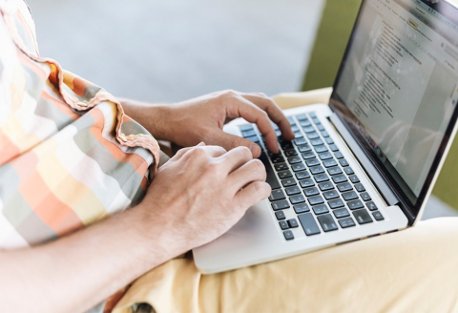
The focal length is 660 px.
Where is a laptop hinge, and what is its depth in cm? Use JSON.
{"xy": [365, 162], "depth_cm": 93.5}
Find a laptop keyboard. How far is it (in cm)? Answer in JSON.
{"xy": [312, 181], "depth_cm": 90.5}
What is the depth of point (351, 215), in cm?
84.6
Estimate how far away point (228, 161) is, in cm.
83.5
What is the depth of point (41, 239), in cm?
75.4
